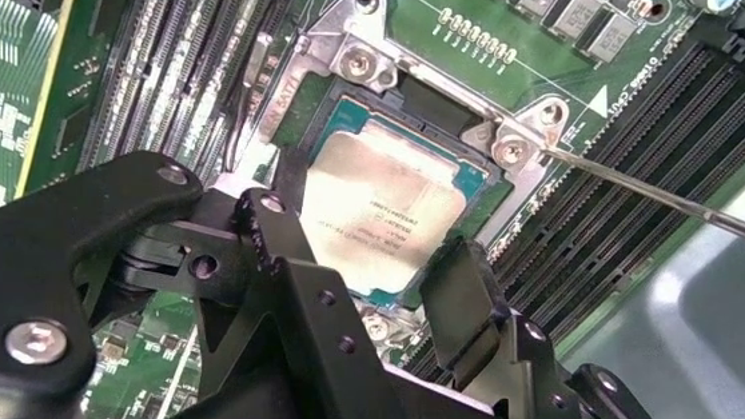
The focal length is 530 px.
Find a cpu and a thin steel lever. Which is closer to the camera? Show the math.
Cpu: pixel (385, 203), depth ≈ 14.7 cm
Thin steel lever: pixel (652, 190), depth ≈ 10.7 cm
Depths: 10.7 < 14.7
Closer: thin steel lever
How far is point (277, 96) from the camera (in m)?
0.14
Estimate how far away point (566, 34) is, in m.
0.12
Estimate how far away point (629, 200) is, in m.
0.15
